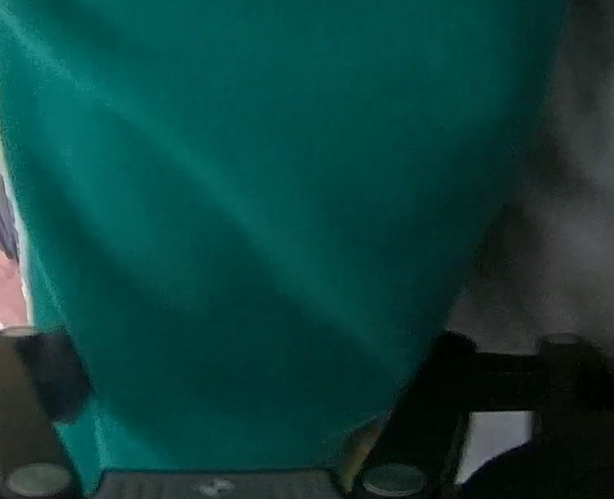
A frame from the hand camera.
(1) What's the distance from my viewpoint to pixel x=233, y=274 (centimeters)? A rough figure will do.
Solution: 9 cm
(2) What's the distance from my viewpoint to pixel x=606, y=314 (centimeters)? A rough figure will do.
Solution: 11 cm
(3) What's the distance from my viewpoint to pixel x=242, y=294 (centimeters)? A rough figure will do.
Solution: 9 cm
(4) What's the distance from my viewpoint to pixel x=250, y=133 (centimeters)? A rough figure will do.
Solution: 8 cm
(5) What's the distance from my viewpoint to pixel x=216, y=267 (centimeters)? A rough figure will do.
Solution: 9 cm
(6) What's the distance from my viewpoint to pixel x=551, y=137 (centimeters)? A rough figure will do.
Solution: 11 cm
